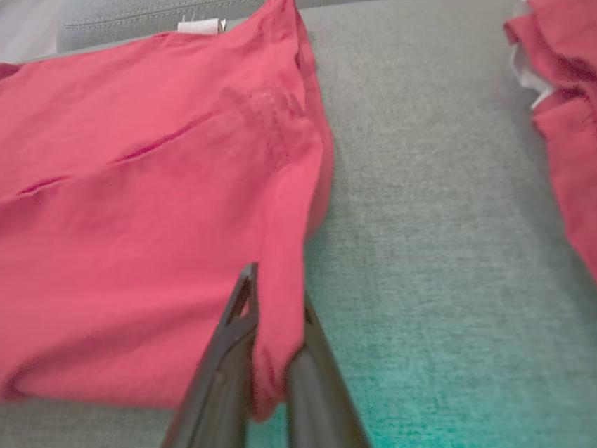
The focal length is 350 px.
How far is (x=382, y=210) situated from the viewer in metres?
0.13

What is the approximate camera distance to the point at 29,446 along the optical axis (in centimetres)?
8.5

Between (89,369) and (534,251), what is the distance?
139 millimetres

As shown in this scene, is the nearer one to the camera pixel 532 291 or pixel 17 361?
pixel 17 361

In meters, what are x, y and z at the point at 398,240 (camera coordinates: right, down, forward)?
(0.033, 0.006, 0.119)

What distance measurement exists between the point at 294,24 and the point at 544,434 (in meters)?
0.21

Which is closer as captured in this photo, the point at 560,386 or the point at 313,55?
the point at 560,386

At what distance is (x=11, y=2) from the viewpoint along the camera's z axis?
4.710 ft

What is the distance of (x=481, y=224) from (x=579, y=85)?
51 mm

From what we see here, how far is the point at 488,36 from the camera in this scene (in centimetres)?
20.5

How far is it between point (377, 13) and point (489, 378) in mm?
235

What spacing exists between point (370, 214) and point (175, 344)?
0.255 feet

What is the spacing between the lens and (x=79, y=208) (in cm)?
11.8

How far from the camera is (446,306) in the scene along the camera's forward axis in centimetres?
10.5

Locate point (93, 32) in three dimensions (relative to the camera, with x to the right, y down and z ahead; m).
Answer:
(-0.235, -0.221, 0.384)

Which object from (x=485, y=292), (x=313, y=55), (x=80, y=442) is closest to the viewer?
(x=80, y=442)

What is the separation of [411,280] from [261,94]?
84mm

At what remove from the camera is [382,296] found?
107 millimetres

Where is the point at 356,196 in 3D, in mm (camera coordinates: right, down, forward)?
(21, -10, 131)

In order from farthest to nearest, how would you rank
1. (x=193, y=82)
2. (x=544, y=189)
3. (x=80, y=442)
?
(x=193, y=82) > (x=544, y=189) > (x=80, y=442)

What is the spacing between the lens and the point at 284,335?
7.3cm

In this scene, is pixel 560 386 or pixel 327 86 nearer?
pixel 560 386

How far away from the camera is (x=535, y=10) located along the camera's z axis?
140mm
